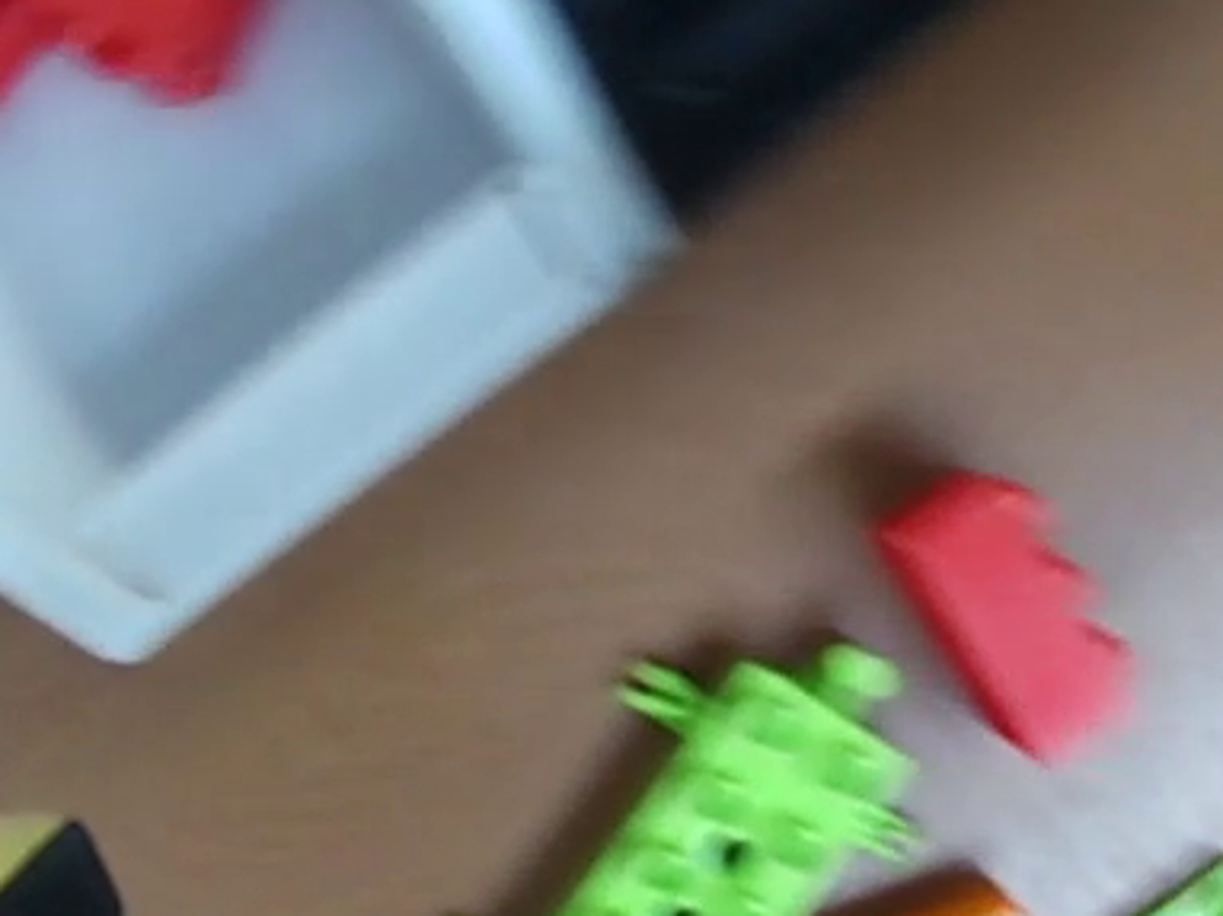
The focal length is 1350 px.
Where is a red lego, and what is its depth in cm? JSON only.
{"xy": [1004, 604], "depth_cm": 21.2}
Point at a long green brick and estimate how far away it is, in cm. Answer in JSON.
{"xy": [771, 786], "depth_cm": 22.0}
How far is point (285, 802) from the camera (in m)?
0.24
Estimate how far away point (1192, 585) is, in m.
0.24
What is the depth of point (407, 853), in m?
0.23
